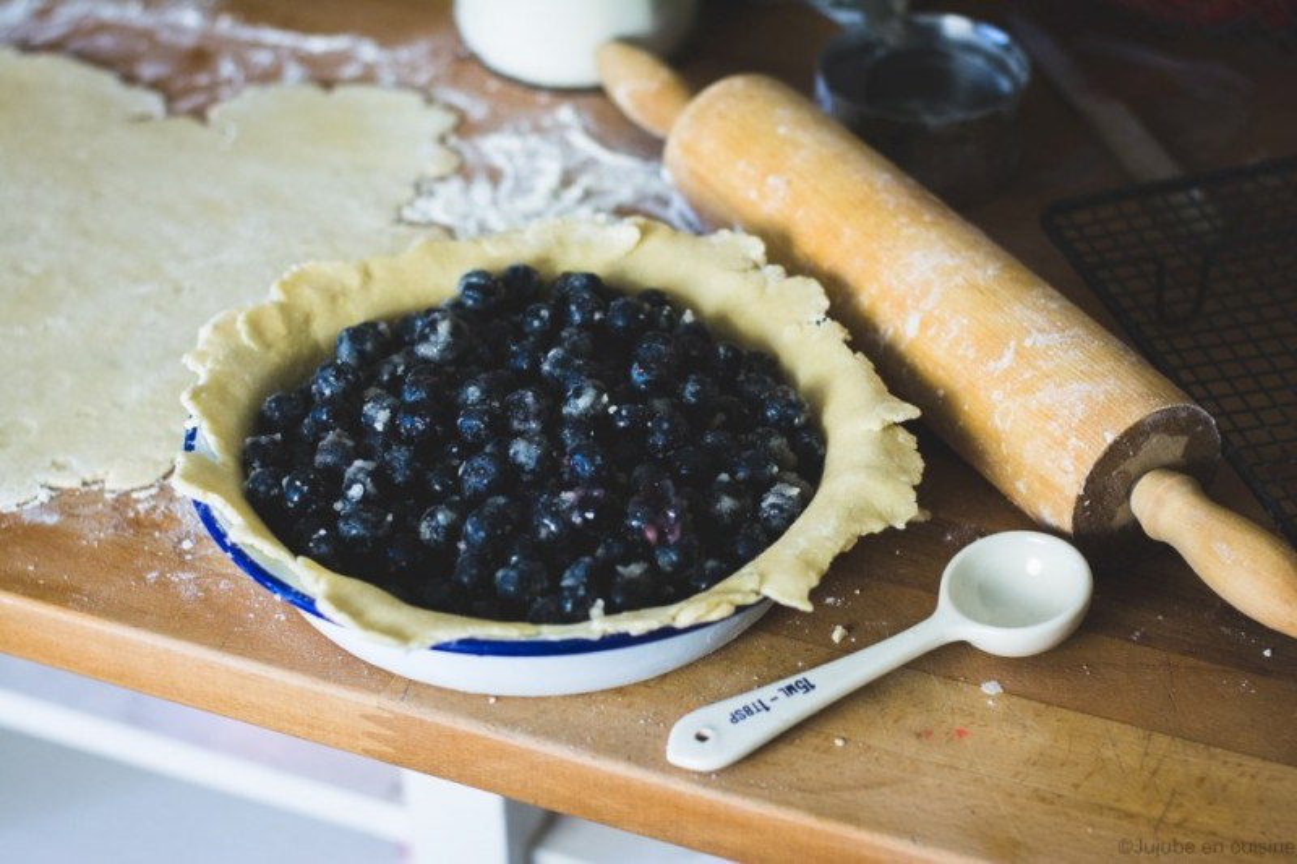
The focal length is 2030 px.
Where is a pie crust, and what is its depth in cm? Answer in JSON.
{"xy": [626, 265], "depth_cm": 72.5}
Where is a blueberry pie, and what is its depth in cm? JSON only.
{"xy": [543, 433], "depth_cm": 63.8}
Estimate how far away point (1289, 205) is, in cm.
81.0
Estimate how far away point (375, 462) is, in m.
0.63
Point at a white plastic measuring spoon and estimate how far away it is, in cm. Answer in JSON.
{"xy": [968, 610], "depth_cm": 62.6}
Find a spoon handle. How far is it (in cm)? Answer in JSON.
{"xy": [790, 699], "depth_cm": 60.1}
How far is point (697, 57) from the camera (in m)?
0.98
